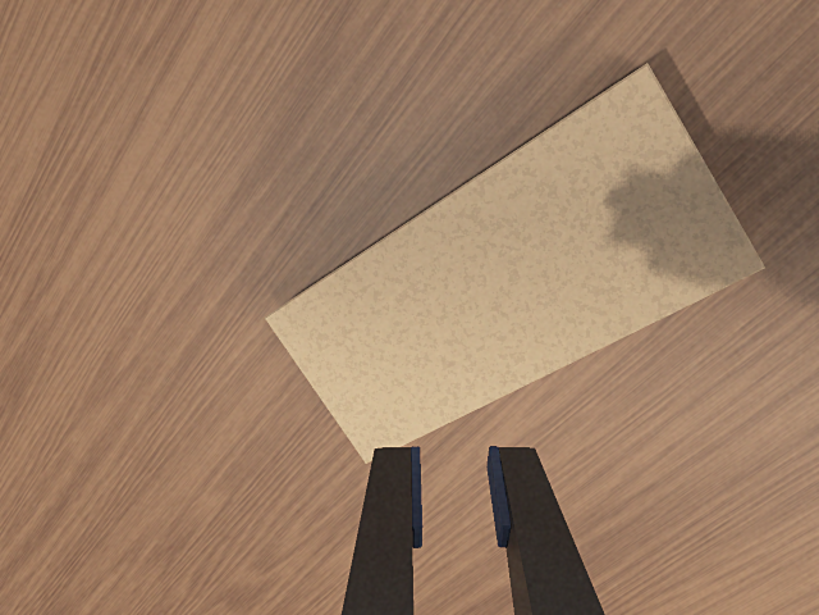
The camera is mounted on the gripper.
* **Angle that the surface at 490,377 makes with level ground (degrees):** 0 deg
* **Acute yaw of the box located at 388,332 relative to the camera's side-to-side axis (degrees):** 35 deg
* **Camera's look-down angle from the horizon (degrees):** 66 deg
